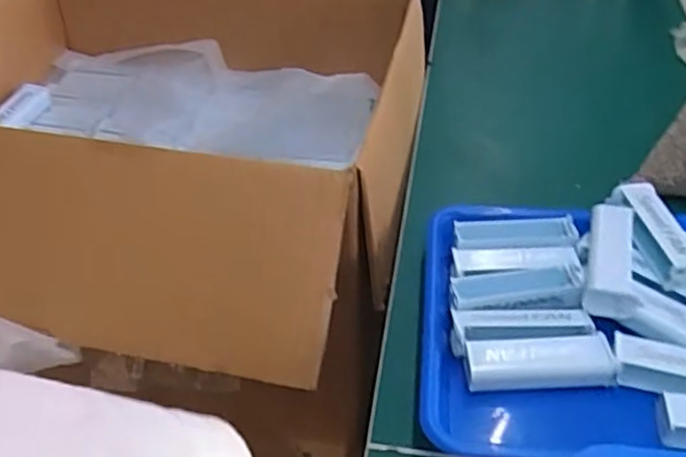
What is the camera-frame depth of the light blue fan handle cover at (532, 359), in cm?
49.0
